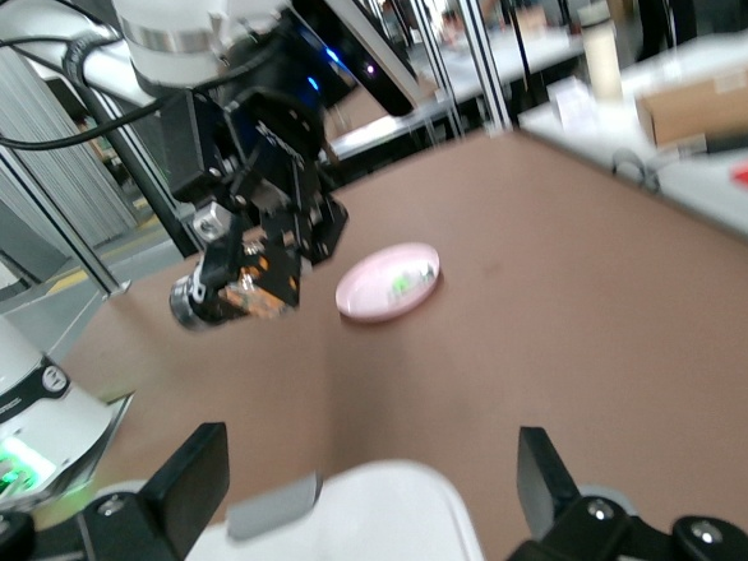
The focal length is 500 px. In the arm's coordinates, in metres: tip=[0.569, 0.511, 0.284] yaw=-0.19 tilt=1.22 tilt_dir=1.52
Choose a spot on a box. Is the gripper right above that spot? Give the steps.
Box: at (389, 515)
Where the gripper would land: below the image
Gap right in the image ≈ -0.061 m
Gap up in the image ≈ 0.082 m
Image right, in the arm's axes = (cos(yaw), sin(yaw)) = (cos(-0.19), sin(-0.19)) = (0.982, -0.189)
Image up, in the arm's axes = (-sin(yaw), cos(yaw)) = (0.189, 0.982)
Move = gap right × image right + gap up × image up = -0.061 × (0.982, -0.189) + 0.082 × (0.189, 0.982) = (-0.044, 0.092) m
New position = tip + move = (0.569, 0.511) + (-0.044, 0.092) = (0.525, 0.603) m
Distance to move = √((-0.044)² + 0.092²) = 0.102 m
Lined up (within 0.02 m)? 0.102 ≥ 0.02, so no
